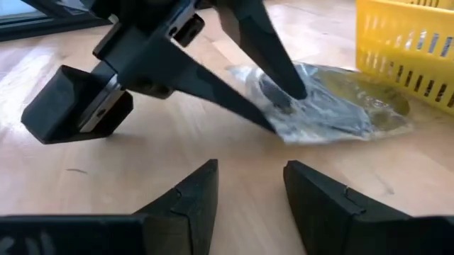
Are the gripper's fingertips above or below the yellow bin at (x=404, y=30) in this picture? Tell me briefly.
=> In the picture, the gripper's fingertips are below the yellow bin at (x=404, y=30).
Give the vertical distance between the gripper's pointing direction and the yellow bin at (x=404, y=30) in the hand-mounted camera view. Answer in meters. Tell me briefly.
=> About 0.063 m up.
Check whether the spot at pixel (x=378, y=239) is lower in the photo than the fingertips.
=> Yes.
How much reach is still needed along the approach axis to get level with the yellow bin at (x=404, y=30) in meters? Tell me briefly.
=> Something like 0.059 m.
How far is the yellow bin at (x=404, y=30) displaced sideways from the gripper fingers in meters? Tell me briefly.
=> Roughly 0.099 m to the right.
